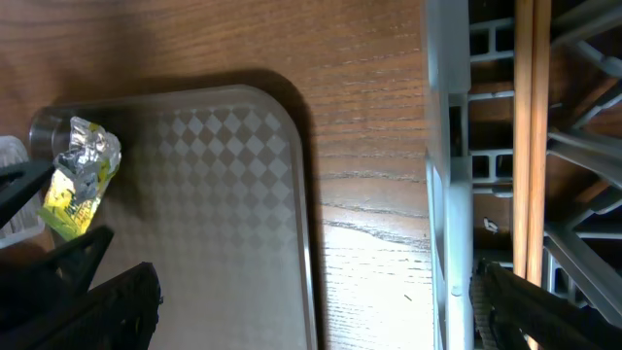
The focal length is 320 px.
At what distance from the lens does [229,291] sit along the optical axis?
28.2 cm

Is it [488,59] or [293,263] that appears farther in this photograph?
[293,263]

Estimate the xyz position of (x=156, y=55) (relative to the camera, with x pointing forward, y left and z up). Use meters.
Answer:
(0.256, 0.124, 0.096)

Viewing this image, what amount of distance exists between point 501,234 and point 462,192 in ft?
0.391

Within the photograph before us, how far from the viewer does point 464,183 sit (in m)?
0.103

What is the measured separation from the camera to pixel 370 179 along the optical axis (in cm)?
21.8

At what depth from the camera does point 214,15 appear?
23.1cm

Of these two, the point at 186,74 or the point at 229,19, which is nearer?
the point at 229,19

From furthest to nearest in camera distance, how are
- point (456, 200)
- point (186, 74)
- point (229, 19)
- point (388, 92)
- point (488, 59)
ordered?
point (186, 74) > point (229, 19) > point (388, 92) > point (488, 59) > point (456, 200)

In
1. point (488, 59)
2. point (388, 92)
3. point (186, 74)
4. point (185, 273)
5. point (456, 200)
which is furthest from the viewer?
point (185, 273)

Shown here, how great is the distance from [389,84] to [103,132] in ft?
0.793

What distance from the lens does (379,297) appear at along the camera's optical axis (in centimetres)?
23.6

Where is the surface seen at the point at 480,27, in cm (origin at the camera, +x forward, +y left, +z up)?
(16.1, -8.9, 7.5)

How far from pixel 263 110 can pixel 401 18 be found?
4.27 inches

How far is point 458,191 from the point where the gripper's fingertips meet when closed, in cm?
5.8

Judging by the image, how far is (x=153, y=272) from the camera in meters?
0.095

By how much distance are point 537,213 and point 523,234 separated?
1.4 centimetres

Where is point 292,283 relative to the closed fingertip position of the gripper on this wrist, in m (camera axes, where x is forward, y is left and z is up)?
(0.162, 0.013, -0.054)

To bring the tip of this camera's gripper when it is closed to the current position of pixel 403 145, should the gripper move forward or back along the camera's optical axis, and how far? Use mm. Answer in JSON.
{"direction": "forward", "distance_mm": 110}

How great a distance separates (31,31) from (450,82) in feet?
1.272

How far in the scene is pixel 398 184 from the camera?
21.2 cm

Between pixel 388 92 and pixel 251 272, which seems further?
pixel 251 272

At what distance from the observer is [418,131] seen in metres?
0.200

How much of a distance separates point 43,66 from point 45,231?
0.615 ft

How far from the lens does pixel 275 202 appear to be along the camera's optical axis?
0.245m

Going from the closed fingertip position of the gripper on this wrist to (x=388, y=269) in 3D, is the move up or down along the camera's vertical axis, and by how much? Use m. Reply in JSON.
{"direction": "down", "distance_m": 0.035}

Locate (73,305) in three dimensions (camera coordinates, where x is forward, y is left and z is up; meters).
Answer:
(0.068, 0.051, -0.029)
